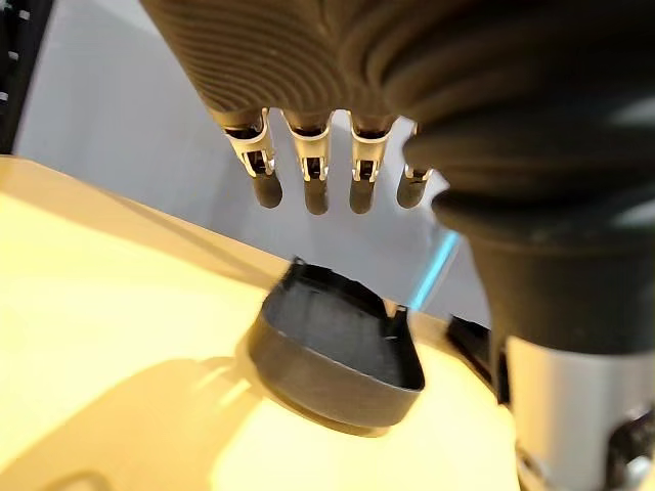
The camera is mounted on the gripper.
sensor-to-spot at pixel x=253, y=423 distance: 0.159 m
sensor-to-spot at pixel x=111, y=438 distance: 0.122 m
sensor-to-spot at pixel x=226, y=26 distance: 0.060 m
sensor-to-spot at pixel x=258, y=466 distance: 0.137 m
